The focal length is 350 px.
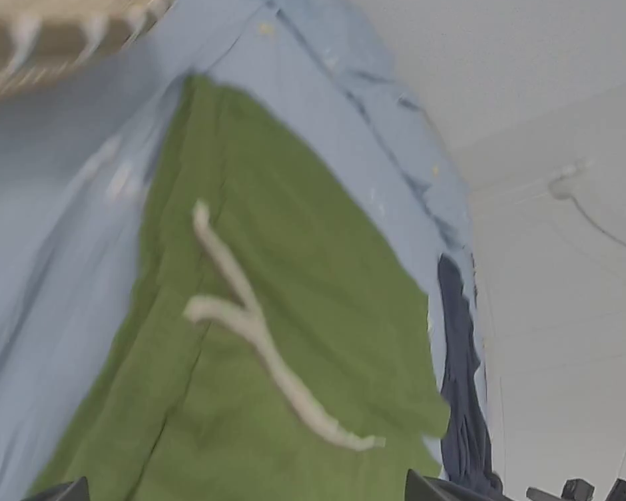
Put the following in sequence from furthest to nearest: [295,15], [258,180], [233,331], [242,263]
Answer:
[295,15] > [258,180] > [242,263] > [233,331]

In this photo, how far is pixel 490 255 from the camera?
1.251 metres

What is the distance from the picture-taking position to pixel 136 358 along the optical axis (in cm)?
12.3

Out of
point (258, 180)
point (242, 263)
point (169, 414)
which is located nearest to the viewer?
point (169, 414)

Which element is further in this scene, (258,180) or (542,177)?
(542,177)

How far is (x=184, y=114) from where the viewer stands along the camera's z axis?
0.740ft

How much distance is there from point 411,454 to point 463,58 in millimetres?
1697

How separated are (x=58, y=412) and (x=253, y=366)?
0.098 m

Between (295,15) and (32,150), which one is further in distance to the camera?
(295,15)

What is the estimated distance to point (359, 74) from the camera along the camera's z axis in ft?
2.115

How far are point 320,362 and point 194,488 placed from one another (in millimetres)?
151

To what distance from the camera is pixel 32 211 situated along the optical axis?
0.434 feet

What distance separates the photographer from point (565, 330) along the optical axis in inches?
36.33

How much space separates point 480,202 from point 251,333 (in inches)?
57.96

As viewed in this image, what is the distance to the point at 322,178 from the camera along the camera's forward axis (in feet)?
1.238

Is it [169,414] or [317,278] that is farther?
[317,278]

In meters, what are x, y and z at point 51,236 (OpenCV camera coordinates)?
(-0.122, -0.011, 0.136)

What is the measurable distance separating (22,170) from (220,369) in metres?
0.141

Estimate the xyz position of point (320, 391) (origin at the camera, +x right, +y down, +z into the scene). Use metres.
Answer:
(0.008, 0.108, 0.255)

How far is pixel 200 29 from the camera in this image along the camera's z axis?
0.317m

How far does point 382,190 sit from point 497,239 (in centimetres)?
89.3

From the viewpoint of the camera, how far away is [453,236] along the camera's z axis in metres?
0.920

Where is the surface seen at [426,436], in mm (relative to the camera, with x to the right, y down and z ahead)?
(168, 251, 436)
